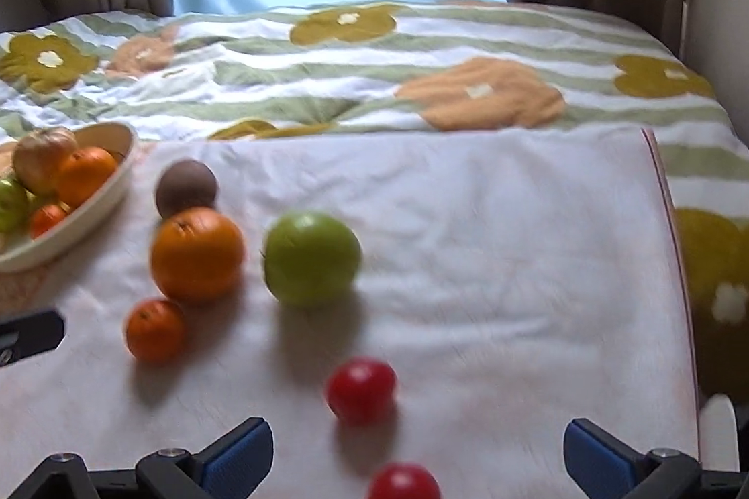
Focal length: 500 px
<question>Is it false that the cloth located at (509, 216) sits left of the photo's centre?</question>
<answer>yes</answer>
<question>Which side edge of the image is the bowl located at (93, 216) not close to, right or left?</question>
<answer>right</answer>
